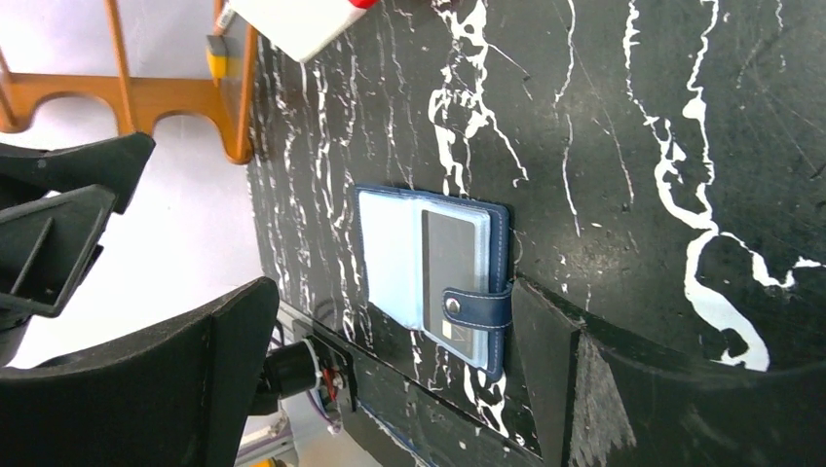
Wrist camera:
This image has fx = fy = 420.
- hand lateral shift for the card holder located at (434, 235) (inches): right by 0.9
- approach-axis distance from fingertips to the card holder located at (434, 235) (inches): 3.5
